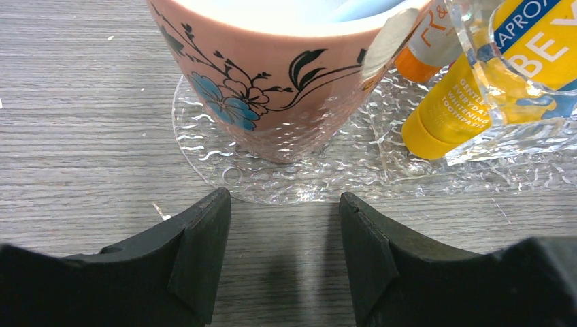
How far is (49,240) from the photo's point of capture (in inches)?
5.42

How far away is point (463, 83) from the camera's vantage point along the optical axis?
0.365 feet

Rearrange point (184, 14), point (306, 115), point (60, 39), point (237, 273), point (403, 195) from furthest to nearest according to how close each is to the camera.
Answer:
point (60, 39) > point (403, 195) > point (237, 273) > point (306, 115) > point (184, 14)

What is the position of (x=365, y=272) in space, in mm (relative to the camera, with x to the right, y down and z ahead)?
(25, 35, 96)

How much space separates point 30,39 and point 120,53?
2.15 inches

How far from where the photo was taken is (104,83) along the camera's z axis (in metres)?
0.171

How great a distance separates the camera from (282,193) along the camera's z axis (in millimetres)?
154

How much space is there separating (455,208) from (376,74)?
113 mm

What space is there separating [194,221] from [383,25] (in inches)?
3.24

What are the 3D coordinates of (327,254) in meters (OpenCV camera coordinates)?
(0.019, 0.044, 0.145)

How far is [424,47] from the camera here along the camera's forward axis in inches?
6.17

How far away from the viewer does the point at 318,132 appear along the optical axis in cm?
10.6

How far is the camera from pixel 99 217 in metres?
0.143

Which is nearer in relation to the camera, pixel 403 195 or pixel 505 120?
pixel 505 120

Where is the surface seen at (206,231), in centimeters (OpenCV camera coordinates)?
(-2.9, 2.4, 10.5)

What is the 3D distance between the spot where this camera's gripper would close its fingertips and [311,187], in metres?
0.018

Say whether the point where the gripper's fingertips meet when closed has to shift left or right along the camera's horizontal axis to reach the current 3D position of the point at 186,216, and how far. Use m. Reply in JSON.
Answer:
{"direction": "left", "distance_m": 0.036}

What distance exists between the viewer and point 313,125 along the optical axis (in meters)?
0.096

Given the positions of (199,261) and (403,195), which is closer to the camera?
(199,261)

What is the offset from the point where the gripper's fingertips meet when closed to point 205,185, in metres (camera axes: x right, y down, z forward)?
(-0.041, -0.007, 0.004)

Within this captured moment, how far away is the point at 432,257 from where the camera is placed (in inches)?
2.68

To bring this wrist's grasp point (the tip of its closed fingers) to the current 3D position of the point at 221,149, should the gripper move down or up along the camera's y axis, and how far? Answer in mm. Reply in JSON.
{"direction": "up", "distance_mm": 27}

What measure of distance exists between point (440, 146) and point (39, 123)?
212 mm

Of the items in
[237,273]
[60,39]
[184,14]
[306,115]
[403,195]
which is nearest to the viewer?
[184,14]

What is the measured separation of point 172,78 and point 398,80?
13.9 cm

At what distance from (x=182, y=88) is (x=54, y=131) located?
72 mm

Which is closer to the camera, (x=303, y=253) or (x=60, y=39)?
(x=303, y=253)
